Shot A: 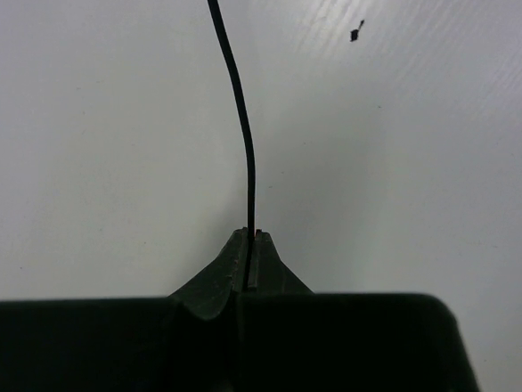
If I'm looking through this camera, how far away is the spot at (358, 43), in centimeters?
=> 14.7 centimeters.
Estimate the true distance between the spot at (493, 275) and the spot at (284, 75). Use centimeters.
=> 14.1 centimeters.
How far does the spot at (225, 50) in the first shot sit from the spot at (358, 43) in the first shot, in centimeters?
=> 5.8 centimeters.
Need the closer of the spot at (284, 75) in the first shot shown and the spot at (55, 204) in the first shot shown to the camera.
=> The spot at (284, 75) in the first shot shown.
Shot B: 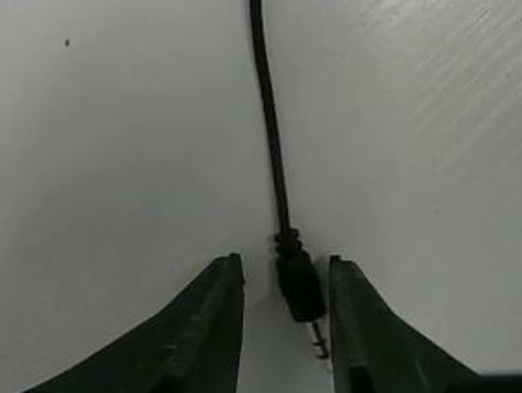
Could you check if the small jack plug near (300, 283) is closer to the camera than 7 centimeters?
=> No.
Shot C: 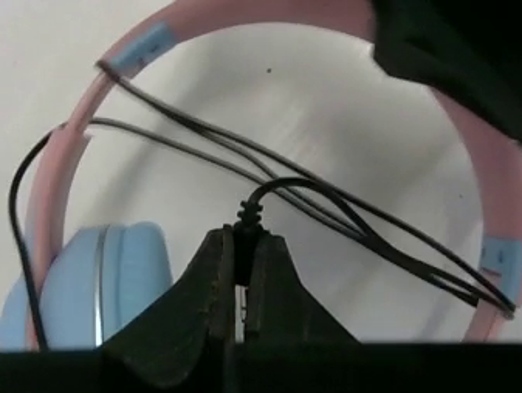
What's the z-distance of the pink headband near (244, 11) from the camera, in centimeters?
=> 20.6 centimeters.
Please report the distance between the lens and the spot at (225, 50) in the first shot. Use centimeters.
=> 15.7 centimeters.
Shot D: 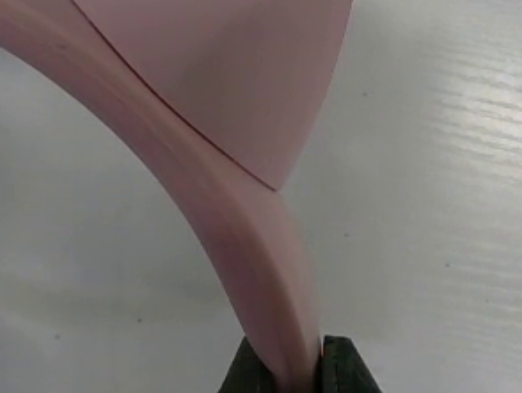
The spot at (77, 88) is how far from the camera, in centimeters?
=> 10.3 centimeters.
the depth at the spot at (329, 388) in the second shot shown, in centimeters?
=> 15.9 centimeters.
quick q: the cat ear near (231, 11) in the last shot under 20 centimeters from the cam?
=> Yes.
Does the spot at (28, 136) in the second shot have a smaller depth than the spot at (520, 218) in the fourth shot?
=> Yes.
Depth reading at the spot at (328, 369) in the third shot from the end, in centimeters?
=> 15.8 centimeters.
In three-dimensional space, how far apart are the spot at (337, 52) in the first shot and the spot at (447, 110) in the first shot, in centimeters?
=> 5.4 centimeters.
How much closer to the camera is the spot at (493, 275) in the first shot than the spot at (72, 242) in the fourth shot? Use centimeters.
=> 11.1 centimeters.
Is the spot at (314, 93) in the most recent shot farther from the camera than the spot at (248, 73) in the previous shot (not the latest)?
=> No.
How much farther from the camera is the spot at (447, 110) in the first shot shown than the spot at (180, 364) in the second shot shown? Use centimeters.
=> 6.0 centimeters.
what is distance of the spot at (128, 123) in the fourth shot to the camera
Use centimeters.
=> 10.3 centimeters.
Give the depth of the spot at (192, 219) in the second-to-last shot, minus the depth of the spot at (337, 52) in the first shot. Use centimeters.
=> 16.9 centimeters.
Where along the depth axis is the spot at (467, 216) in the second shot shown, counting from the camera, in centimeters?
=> 14.7 centimeters.
